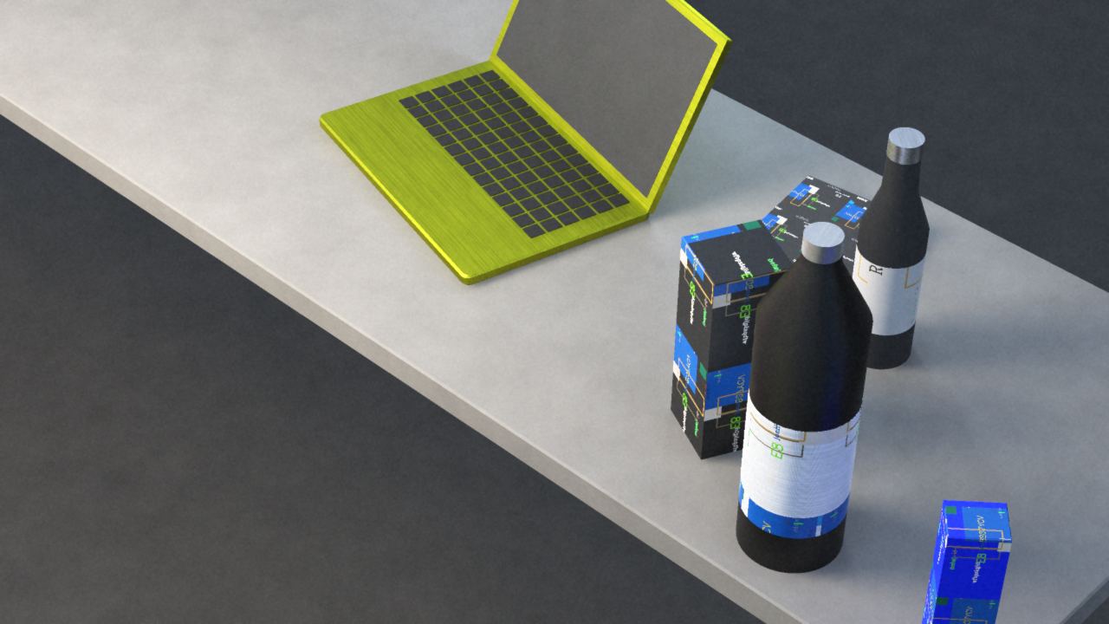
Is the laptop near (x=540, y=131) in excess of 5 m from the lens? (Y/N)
N.
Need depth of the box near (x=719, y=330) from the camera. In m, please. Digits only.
1.81
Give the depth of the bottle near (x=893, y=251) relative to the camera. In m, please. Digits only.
1.91
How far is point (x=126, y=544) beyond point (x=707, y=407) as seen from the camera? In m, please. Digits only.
0.86
